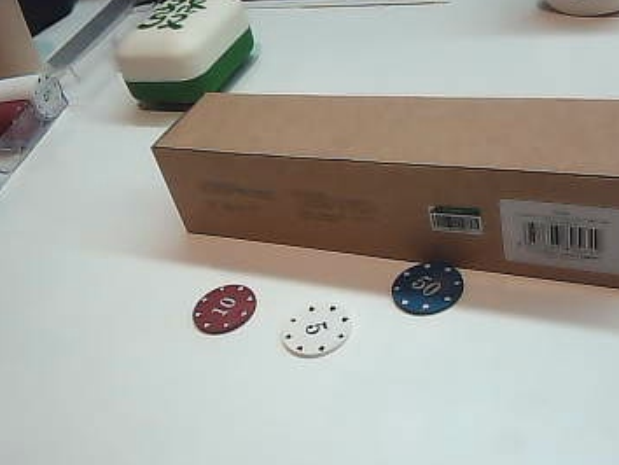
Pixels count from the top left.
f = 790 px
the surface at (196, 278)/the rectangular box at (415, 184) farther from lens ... The surface at (196, 278)
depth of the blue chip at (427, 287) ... 430 mm
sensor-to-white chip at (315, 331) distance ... 425 mm
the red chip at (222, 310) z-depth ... 459 mm
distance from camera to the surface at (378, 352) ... 405 mm
